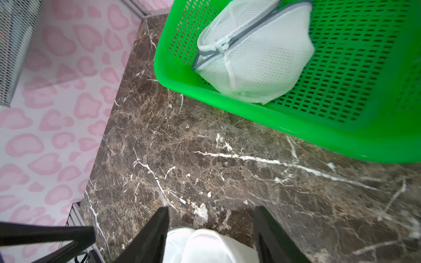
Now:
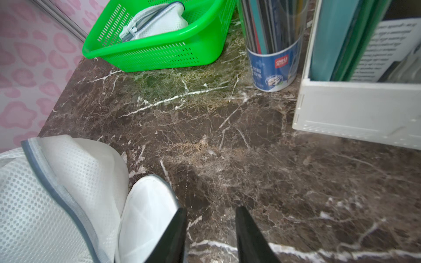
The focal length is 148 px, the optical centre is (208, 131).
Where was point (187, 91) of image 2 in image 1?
[296, 160]
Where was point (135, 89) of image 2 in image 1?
[212, 119]
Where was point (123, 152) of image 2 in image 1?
[203, 204]
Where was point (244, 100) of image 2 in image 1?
[413, 233]
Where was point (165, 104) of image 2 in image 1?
[259, 166]
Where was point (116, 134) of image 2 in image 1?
[192, 175]
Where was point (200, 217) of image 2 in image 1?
out of view
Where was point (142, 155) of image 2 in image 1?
[227, 222]
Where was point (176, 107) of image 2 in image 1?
[277, 179]
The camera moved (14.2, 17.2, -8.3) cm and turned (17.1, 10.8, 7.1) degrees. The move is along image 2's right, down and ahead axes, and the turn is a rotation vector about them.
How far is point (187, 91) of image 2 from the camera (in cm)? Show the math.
Same point in image 1: (296, 160)
Lens distortion: small
Corrected for the turn = (296, 160) rotated by (-17.1, -10.8, -7.1) degrees = (273, 195)
Shift in y = 195 - 91 = 104 px
Pixels from centre = 195 - 131 = 64 px
Depth = (focal length · move down - pixels from centre · move ahead) / shift = (148 · 17.2 - 64 · (-8.3)) / 104 = (2545.6 - (-531.2)) / 104 = 3076.8 / 104 = 29.6 cm
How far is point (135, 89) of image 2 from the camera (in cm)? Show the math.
Same point in image 1: (212, 119)
Lens distortion: small
Corrected for the turn = (212, 119) rotated by (-17.1, -10.8, -7.1) degrees = (185, 165)
Shift in y = 165 - 89 = 76 px
Pixels from centre = 165 - 131 = 34 px
Depth = (focal length · move down - pixels from centre · move ahead) / shift = (148 · 17.2 - 34 · (-8.3)) / 76 = (2545.6 - (-282.2)) / 76 = 2827.8 / 76 = 37.2 cm
